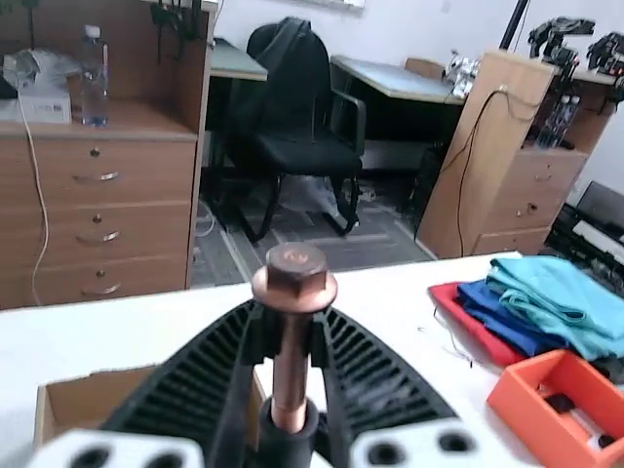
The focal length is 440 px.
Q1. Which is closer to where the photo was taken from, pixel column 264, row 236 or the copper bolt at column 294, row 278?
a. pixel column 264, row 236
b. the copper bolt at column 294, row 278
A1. b

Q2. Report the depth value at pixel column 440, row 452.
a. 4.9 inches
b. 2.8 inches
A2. b

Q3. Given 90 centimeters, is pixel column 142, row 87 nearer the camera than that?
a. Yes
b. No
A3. b

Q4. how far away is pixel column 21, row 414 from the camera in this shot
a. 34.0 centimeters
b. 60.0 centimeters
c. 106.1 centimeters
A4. a

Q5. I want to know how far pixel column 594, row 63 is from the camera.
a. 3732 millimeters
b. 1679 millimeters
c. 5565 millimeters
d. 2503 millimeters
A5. b

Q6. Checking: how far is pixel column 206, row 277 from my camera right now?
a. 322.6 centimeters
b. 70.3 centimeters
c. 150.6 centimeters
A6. c

